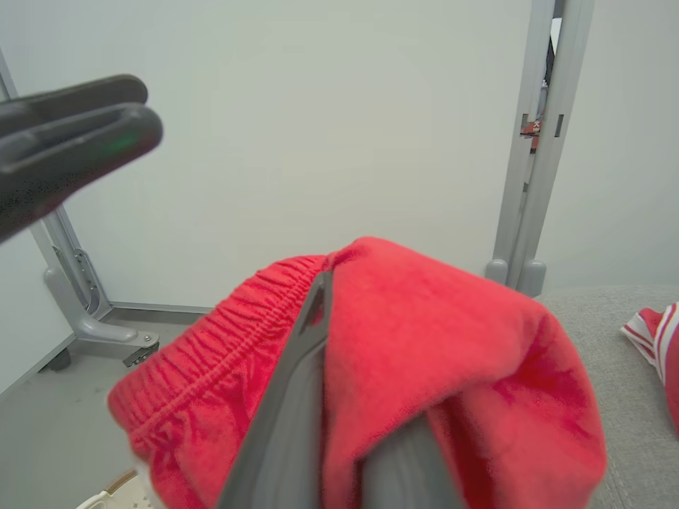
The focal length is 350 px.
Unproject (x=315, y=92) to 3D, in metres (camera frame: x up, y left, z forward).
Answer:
(0.271, 0.041, 0.580)

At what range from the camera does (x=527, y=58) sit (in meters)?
0.515

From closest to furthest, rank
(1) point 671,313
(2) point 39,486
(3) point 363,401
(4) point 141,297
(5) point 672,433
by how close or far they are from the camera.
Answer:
(3) point 363,401
(5) point 672,433
(1) point 671,313
(2) point 39,486
(4) point 141,297

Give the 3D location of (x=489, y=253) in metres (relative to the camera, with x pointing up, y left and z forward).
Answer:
(0.001, -0.285, 0.666)

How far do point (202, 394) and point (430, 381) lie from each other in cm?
6.4

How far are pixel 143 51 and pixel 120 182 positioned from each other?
10.61 inches

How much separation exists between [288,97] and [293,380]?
1.982 feet

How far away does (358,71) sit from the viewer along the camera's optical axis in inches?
21.87

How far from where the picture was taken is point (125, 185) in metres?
0.717

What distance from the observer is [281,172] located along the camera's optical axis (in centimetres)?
65.3

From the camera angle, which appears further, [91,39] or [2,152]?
[91,39]

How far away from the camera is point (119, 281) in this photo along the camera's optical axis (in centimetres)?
85.2

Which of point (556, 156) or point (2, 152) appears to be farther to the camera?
point (556, 156)

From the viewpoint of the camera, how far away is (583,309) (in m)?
0.370

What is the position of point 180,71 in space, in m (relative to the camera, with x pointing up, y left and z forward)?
(0.322, 0.279, 0.592)

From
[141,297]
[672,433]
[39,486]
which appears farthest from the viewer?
[141,297]

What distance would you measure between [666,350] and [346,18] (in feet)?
1.831

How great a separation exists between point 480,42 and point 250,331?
581 millimetres

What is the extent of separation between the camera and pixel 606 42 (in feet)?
1.600

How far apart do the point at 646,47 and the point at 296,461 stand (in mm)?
697

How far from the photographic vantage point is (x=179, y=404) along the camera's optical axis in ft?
0.302

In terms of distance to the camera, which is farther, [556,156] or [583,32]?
[556,156]

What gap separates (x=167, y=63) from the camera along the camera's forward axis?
58.9 centimetres
